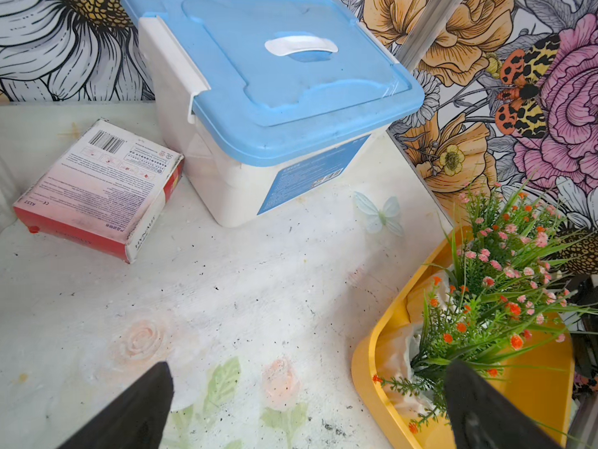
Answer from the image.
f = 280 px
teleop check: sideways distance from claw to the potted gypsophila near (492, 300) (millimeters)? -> right: 177
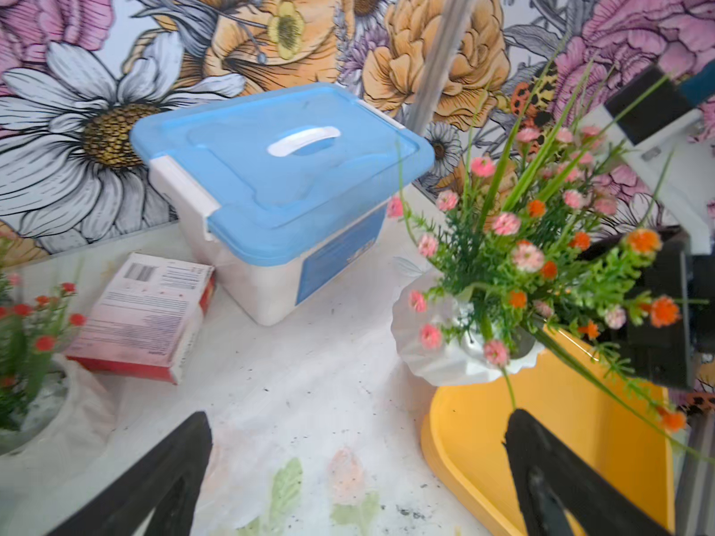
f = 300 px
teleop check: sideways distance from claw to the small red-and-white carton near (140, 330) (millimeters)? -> left: 241
